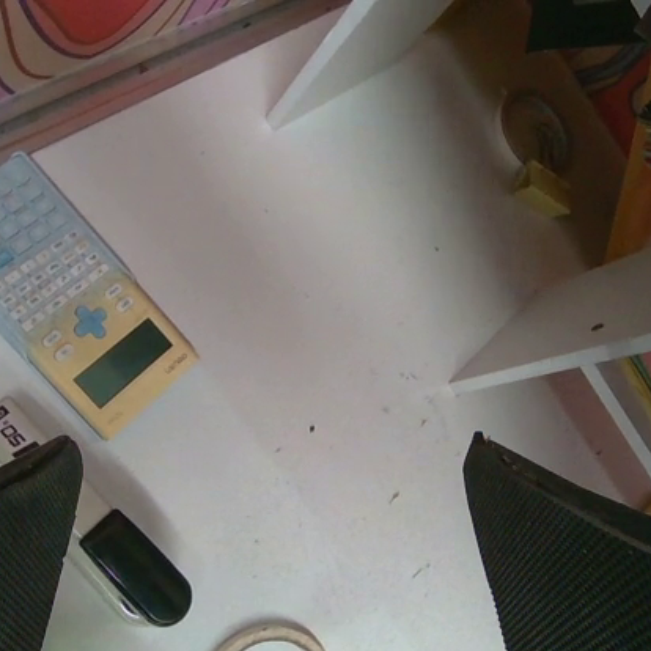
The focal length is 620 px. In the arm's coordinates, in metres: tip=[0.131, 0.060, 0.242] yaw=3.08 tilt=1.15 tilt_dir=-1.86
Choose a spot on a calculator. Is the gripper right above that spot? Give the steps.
Calculator: at (7, 236)
Where the gripper would land: (94, 487)
Gap right in the picture ≈ -0.061 m
Gap up in the picture ≈ 0.139 m
Picture right, in the arm's axes = (cos(yaw), sin(yaw)) = (cos(3.08), sin(3.08)) = (-0.998, 0.062)
Picture up, in the arm's axes = (-sin(yaw), cos(yaw)) = (-0.062, -0.998)
Move = gap right × picture right + gap up × picture up = -0.061 × (-0.998, 0.062) + 0.139 × (-0.062, -0.998) = (0.052, -0.143) m
Goal = tip + move = (0.131, 0.060) + (0.052, -0.143) = (0.183, -0.083) m
Distance to move = √(0.052² + (-0.143)²) = 0.152 m
Lined up (within 0.02 m)? 0.152 ≥ 0.02, so no
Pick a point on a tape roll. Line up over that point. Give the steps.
Tape roll: at (272, 632)
Where the gripper would land: (94, 487)
Gap right in the picture ≈ 0.111 m
Gap up in the picture ≈ -0.087 m
Picture right, in the arm's axes = (cos(yaw), sin(yaw)) = (cos(3.08), sin(3.08)) = (-0.998, 0.062)
Picture up, in the arm's axes = (-sin(yaw), cos(yaw)) = (-0.062, -0.998)
Move = gap right × picture right + gap up × picture up = 0.111 × (-0.998, 0.062) + (-0.087) × (-0.062, -0.998) = (-0.105, 0.094) m
Goal = tip + move = (0.131, 0.060) + (-0.105, 0.094) = (0.026, 0.154) m
Distance to move = √((-0.105)² + 0.094²) = 0.141 m
Already lined up (within 0.02 m)? 0.141 ≥ 0.02, so no
